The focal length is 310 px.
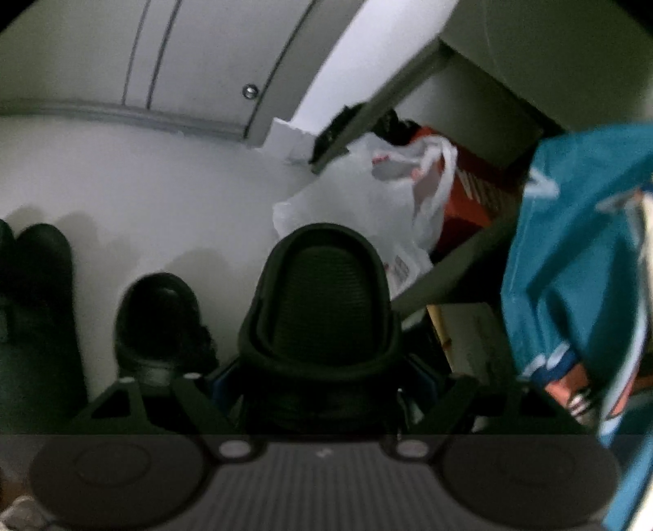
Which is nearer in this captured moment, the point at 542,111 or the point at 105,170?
the point at 542,111

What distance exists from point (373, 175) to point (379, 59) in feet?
0.908

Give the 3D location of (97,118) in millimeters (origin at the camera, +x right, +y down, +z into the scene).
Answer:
(-420, -314, 379)

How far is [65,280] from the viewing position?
23.1cm

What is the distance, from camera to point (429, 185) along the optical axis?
300 millimetres

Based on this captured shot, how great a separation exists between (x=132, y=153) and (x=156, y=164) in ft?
0.177

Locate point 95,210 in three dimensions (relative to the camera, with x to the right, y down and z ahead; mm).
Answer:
(-309, -102, 315)

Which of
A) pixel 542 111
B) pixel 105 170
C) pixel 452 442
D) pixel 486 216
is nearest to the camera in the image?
pixel 452 442

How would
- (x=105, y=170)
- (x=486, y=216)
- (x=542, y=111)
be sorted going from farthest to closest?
1. (x=486, y=216)
2. (x=105, y=170)
3. (x=542, y=111)

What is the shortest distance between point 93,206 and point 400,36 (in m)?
0.551

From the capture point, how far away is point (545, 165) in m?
0.153

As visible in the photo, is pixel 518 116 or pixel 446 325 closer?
pixel 446 325

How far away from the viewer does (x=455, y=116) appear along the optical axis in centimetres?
50.4

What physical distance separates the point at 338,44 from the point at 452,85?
231 mm

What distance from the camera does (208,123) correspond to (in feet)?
1.565

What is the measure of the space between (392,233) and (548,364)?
0.772 feet

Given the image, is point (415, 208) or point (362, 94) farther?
point (362, 94)

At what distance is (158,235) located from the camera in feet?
1.151

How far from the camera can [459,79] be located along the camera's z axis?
429mm

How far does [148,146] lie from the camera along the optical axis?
416 millimetres

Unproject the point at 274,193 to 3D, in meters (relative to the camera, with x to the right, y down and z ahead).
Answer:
(-0.084, -0.160, 0.499)

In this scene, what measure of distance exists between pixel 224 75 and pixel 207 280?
0.359 meters

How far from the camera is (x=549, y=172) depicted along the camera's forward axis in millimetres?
150
